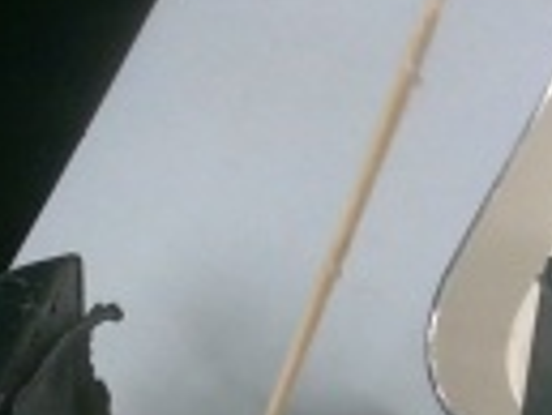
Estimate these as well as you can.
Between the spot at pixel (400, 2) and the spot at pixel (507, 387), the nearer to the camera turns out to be the spot at pixel (507, 387).
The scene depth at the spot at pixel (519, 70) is 25 centimetres.
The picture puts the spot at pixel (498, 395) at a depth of 19 centimetres.
